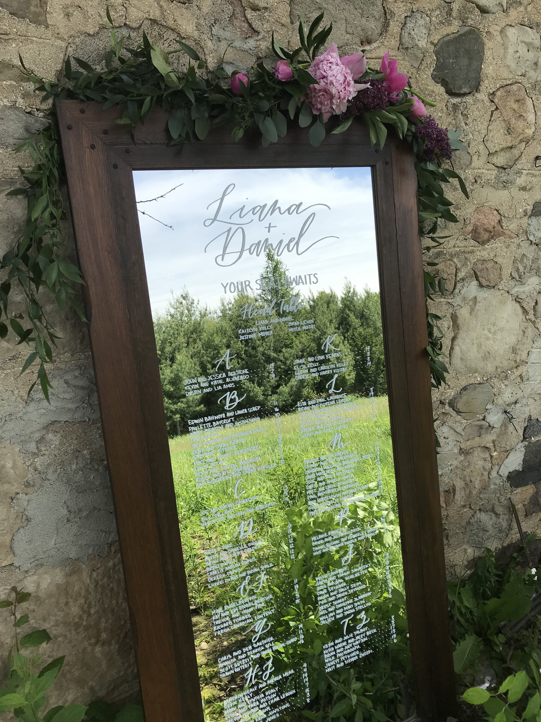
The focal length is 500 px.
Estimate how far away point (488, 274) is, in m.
2.223
